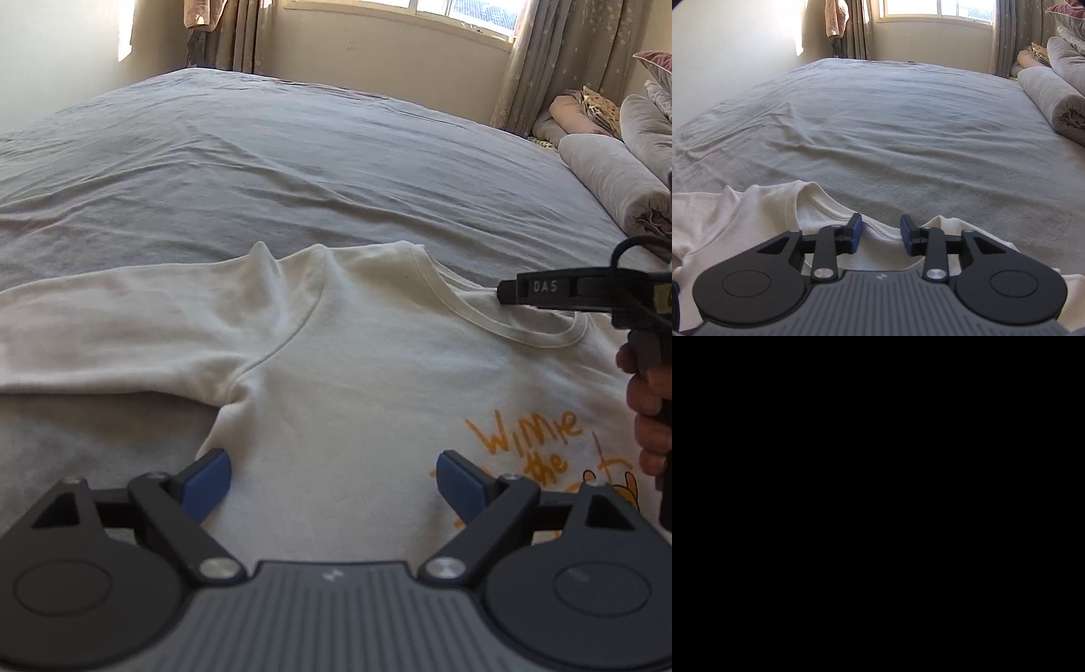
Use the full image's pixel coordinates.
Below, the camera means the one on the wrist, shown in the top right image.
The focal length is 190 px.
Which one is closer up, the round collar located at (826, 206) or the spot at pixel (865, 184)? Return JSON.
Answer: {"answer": "round collar located at (826, 206)"}
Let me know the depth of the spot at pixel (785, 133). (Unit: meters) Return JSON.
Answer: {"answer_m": 0.327}
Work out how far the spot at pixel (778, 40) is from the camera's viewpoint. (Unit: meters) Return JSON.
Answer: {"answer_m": 1.402}
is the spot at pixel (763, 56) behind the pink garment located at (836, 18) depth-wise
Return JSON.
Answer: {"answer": false}
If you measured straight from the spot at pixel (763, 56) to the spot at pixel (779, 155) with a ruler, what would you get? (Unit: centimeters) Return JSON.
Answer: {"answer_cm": 178.1}
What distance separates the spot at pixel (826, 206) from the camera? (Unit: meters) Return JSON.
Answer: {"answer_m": 0.186}
